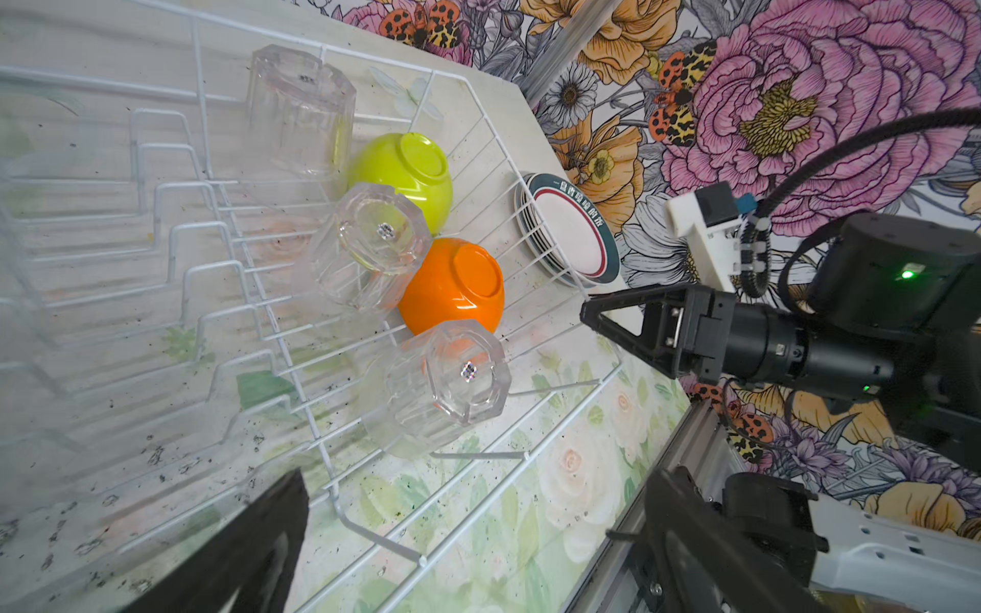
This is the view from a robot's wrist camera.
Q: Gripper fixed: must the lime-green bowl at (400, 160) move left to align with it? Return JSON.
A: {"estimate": false}
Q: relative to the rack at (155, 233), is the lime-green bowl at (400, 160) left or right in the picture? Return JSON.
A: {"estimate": "right"}
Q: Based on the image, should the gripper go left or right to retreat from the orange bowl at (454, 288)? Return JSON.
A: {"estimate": "right"}
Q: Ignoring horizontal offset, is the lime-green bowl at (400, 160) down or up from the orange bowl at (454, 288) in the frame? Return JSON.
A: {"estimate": "up"}
